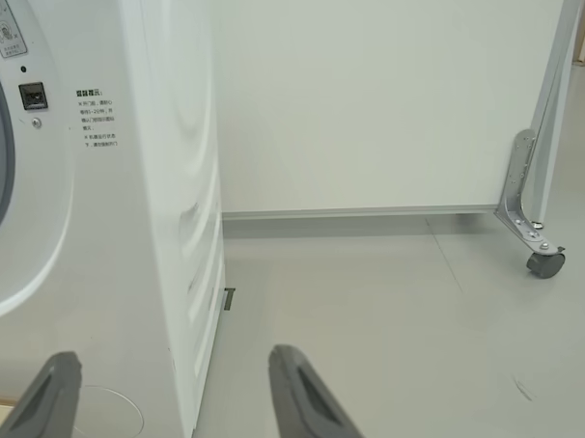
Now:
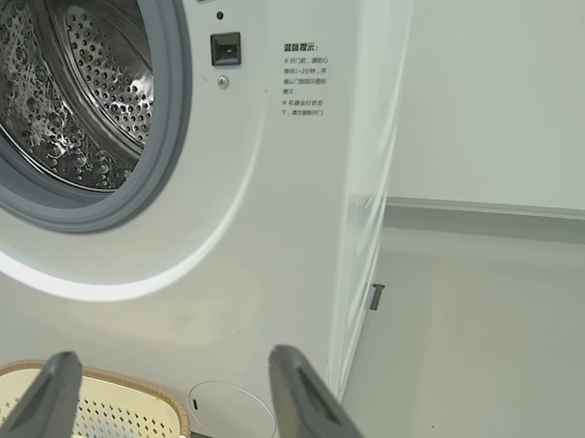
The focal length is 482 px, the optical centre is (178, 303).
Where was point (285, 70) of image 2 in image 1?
[81, 111]
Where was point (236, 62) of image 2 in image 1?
[43, 106]
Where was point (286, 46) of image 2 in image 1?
[78, 92]
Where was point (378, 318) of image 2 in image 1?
[232, 317]
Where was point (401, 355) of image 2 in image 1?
[251, 345]
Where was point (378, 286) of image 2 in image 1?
[230, 289]
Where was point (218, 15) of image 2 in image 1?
[22, 69]
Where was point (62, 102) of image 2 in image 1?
out of view
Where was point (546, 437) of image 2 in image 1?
[367, 392]
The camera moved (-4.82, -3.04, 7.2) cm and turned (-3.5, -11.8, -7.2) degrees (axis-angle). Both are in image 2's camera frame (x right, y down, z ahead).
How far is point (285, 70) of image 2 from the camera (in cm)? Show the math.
Match in image 1: (81, 111)
Lens distortion: small
Without the rotation = (81, 111) rotated by (3.5, 11.8, 7.2) degrees = (207, 75)
Disparity in x = 207 - 285 = -78 px
Pixels from centre = 207 - 178 = 29 px
Depth = (focal length * move right - pixels from centre * move ahead) / disparity = (482 * (-4.82) - 29 * 7.2) / (-78) = (-2323.24 - 208.8) / (-78) = -2532.04 / (-78) = 32.5 cm
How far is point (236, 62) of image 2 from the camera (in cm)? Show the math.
Match in image 1: (43, 106)
Lens distortion: small
Without the rotation = (43, 106) rotated by (3.5, 11.8, 7.2) degrees = (170, 68)
Disparity in x = 170 - 236 = -66 px
Pixels from centre = 170 - 178 = -8 px
Depth = (focal length * move right - pixels from centre * move ahead) / disparity = (482 * (-4.82) - (-8) * 7.2) / (-66) = (-2323.24 - (-57.6)) / (-66) = -2265.64 / (-66) = 34.3 cm
